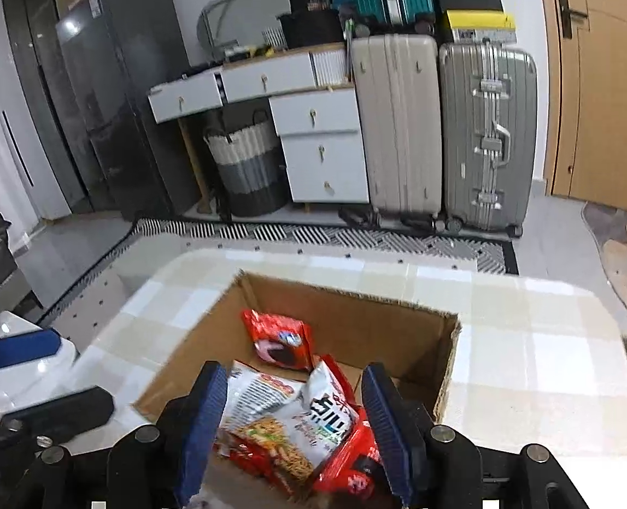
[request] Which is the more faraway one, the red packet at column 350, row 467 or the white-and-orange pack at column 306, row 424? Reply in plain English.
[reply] That's the white-and-orange pack.
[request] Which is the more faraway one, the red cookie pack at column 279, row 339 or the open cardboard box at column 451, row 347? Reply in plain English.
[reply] That's the red cookie pack.
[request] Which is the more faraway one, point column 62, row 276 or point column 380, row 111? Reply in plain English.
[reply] That's point column 62, row 276.
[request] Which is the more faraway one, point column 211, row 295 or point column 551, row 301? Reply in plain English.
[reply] That's point column 211, row 295.
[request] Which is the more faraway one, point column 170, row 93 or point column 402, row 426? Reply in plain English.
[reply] That's point column 170, row 93.
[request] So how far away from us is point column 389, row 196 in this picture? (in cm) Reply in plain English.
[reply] That's 152.7 centimeters.
